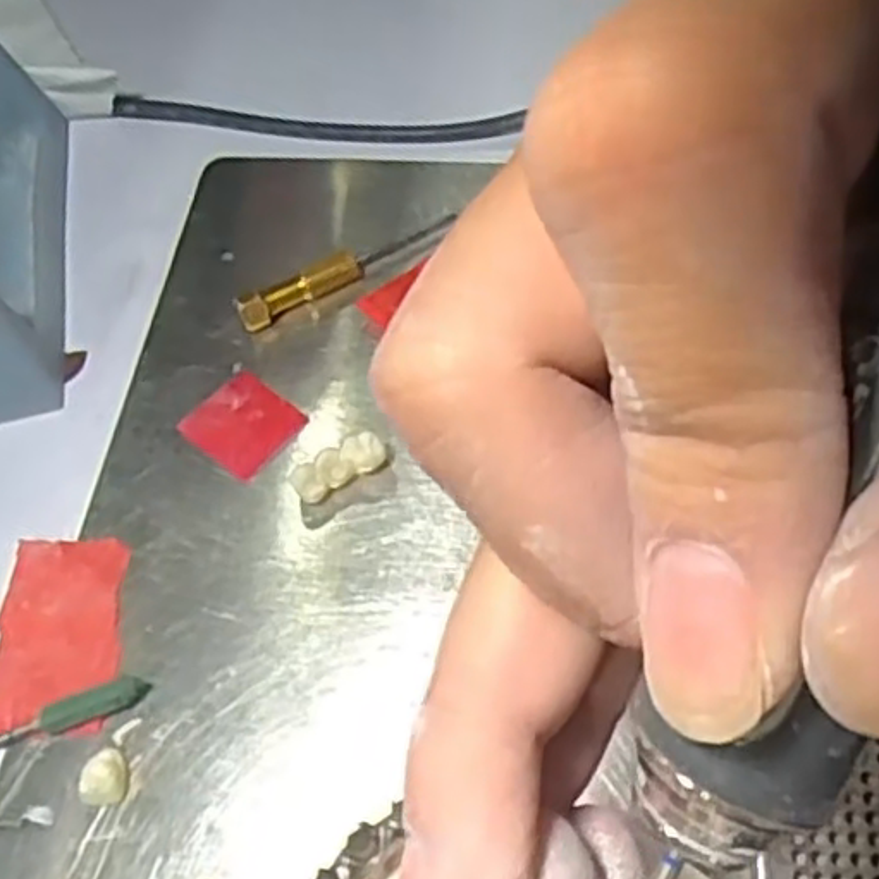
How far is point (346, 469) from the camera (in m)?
0.234
